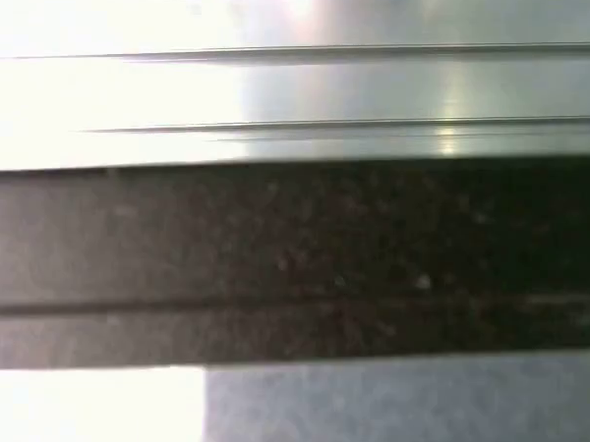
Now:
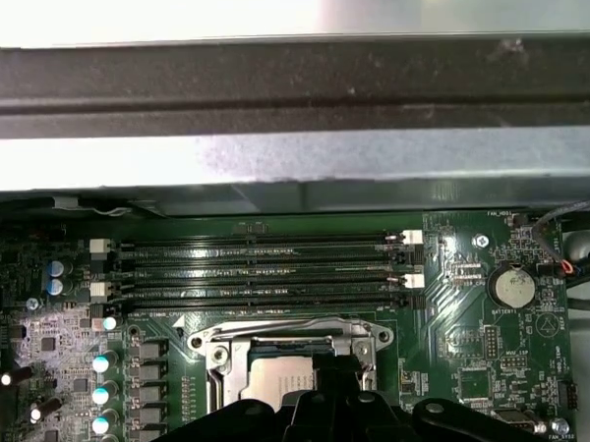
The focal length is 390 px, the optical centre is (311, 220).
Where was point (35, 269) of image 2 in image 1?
out of view
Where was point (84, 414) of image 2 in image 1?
out of view
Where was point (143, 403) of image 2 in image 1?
out of view
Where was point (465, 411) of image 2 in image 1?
out of view
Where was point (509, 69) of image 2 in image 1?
moved
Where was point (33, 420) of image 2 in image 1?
out of view
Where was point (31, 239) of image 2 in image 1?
out of view
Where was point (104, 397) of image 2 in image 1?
out of view
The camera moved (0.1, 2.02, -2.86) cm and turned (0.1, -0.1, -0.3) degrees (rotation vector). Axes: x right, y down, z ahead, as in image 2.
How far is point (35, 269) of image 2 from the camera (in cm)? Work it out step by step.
In image 1: out of view, so can't triangulate
Estimated depth: about 19.6 cm
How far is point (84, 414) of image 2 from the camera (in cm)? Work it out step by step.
In image 1: out of view, so can't triangulate
Estimated depth: about 19.2 cm
